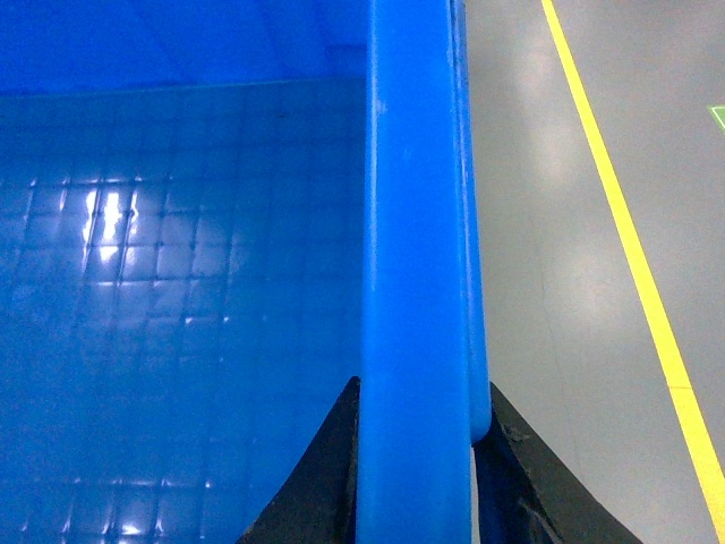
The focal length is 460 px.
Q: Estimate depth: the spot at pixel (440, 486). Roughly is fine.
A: about 6 cm
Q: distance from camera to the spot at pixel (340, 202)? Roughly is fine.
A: about 25 cm
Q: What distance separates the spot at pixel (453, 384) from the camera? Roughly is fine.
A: about 7 cm
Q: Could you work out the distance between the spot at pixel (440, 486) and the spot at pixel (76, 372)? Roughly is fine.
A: about 24 cm
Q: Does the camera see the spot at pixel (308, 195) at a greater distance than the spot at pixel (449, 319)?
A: yes
